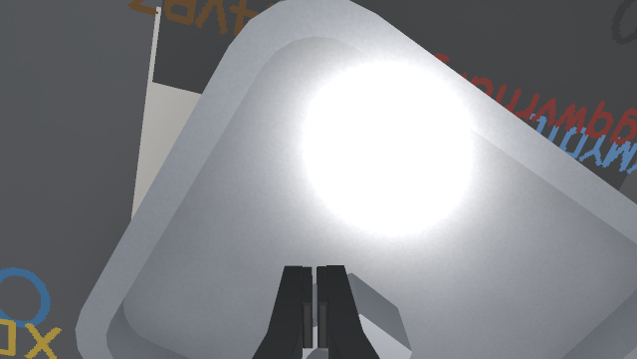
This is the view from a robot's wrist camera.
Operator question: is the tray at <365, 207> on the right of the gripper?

Yes.

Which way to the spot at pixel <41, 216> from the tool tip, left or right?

Left.

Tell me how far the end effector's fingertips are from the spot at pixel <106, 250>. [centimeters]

5.7 centimeters.

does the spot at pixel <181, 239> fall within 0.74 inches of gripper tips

No.

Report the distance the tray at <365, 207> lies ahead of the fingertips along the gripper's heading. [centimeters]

1.3 centimeters.

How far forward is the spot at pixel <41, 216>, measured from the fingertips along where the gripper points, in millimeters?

13 millimeters.

